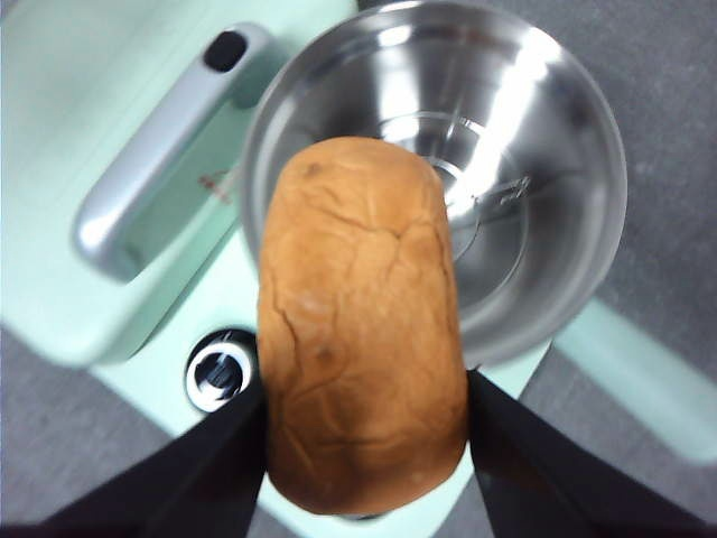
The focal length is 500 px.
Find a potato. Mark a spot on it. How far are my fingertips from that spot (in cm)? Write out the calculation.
Where the fingertips would meet: at (371, 388), depth ≈ 12.3 cm
Potato: at (361, 325), depth ≈ 10.1 cm
Forward = object depth - fingertip depth = 10.1 - 12.3 = -2.2 cm
Right of the fingertips ≈ -0.2 cm
Down from the fingertips ≈ -1.8 cm
Total distance = sqrt(forward^2 + right^2 + down^2) = sqrt((-2.2)^2 + (-0.2)^2 + (-1.8)^2) = 2.8 cm
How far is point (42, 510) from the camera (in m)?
0.322
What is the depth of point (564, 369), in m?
0.325
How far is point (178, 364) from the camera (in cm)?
27.9
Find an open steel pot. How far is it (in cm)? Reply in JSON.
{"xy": [538, 168], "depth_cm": 23.6}
